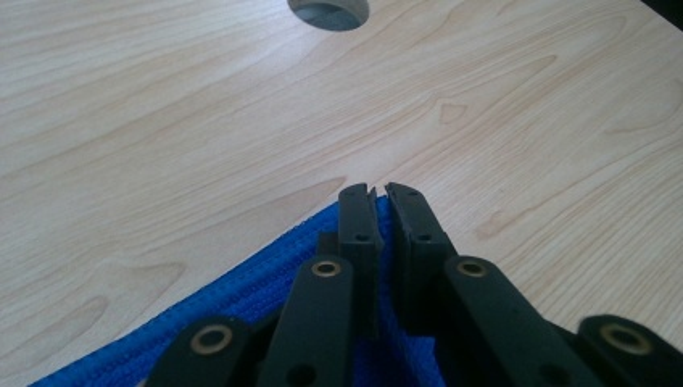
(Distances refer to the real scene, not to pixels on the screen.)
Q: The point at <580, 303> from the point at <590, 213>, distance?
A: 4.9 cm.
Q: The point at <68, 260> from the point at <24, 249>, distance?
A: 1.5 cm.
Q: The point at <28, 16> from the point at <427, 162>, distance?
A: 19.9 cm.
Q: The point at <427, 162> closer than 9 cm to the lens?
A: No.
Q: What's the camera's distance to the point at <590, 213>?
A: 17.0 cm.
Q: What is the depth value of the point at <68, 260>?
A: 11.9 cm.
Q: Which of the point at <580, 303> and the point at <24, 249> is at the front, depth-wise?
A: The point at <24, 249>.
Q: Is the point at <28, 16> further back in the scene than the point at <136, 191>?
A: Yes.
